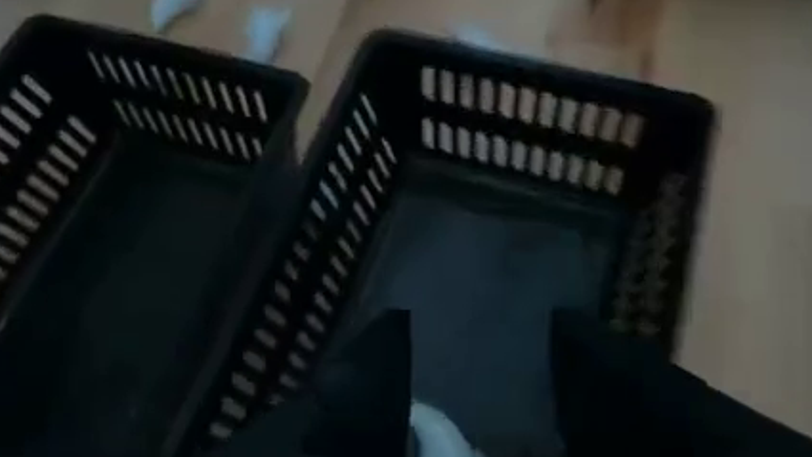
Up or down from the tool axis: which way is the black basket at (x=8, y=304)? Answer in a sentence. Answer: The gripper should go down.
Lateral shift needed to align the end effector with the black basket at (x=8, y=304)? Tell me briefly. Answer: Just about 16.1 centimetres left.
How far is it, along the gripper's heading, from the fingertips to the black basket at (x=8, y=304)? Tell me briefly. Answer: 10.7 centimetres more.
